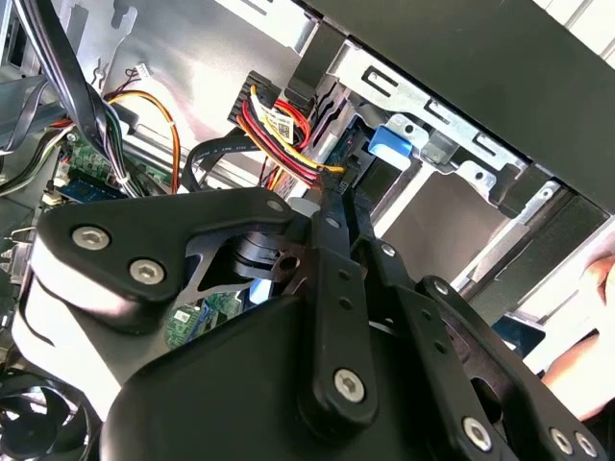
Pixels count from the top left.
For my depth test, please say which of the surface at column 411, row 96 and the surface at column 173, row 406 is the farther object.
the surface at column 411, row 96
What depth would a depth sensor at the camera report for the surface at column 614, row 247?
35.5 cm
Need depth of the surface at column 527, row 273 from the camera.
15.5 cm
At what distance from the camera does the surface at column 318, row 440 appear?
6.1 cm
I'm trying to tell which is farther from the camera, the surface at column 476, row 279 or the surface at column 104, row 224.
the surface at column 476, row 279
